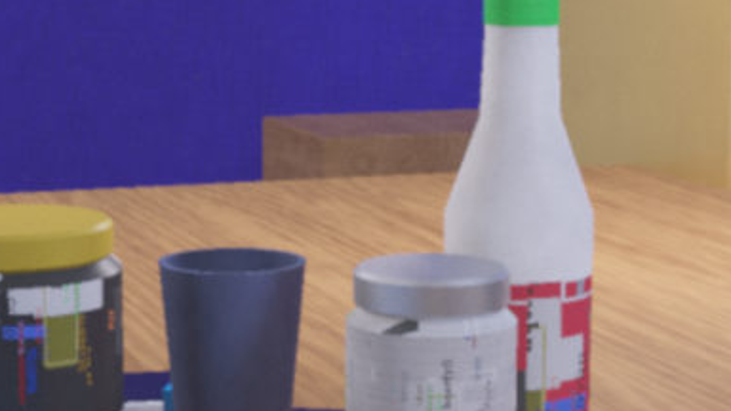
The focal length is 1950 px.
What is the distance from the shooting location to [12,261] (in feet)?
2.442

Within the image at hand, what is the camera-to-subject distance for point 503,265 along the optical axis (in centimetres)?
73.4

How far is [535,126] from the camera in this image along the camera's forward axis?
0.768m

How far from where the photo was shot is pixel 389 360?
70.9 centimetres

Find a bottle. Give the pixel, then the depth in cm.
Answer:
[543,254], 76.2 cm

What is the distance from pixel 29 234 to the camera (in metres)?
0.746

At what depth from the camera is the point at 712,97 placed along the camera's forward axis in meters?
1.812
